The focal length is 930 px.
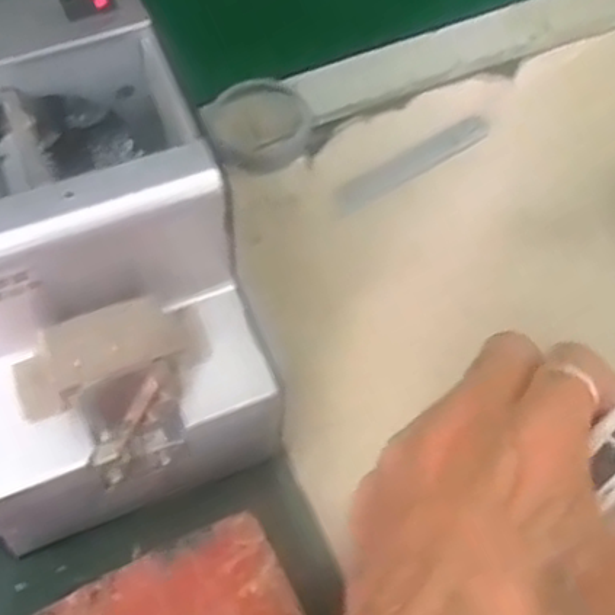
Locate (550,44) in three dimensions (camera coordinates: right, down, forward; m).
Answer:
(0.143, -0.155, 0.541)

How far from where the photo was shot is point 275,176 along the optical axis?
49.3 centimetres

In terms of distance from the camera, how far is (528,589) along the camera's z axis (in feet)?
0.835

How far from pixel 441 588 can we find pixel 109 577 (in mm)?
154

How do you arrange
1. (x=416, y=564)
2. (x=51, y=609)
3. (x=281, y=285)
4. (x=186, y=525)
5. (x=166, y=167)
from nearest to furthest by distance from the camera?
1. (x=416, y=564)
2. (x=166, y=167)
3. (x=51, y=609)
4. (x=186, y=525)
5. (x=281, y=285)

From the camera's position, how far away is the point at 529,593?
0.833 ft

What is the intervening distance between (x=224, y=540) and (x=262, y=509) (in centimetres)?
5.1

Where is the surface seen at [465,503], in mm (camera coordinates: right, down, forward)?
(45, 55, 266)

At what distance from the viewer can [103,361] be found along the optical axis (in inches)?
13.53

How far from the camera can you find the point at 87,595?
1.182ft

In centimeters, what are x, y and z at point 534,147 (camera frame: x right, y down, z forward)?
(12.6, -8.9, 51.3)

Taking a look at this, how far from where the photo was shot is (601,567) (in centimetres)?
26.4

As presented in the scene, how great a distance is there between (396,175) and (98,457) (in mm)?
238

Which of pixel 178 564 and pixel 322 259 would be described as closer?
pixel 178 564

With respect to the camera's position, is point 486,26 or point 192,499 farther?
point 486,26

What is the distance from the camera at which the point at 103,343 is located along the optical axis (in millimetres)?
345

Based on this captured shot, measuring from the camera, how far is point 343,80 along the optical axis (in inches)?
20.69

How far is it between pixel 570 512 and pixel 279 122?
0.997ft

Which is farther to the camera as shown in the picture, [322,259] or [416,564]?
[322,259]

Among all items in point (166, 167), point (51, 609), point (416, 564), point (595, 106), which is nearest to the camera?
point (416, 564)

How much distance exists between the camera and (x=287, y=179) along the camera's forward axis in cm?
49.5

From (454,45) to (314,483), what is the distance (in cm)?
27.2

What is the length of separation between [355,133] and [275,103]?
4.7 centimetres
